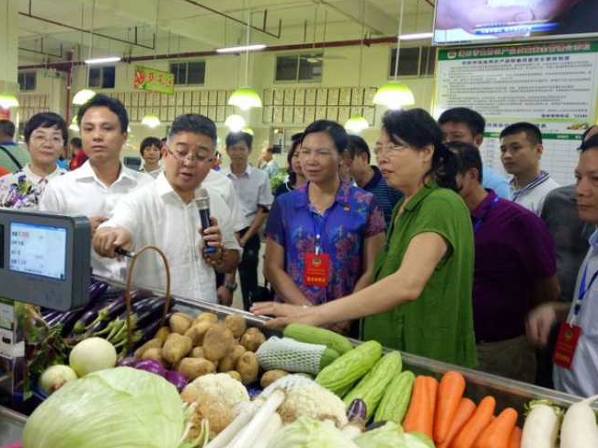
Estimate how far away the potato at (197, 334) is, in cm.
161.7
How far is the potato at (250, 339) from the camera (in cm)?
167.6
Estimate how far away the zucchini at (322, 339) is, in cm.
158.2
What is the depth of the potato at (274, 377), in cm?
146.0
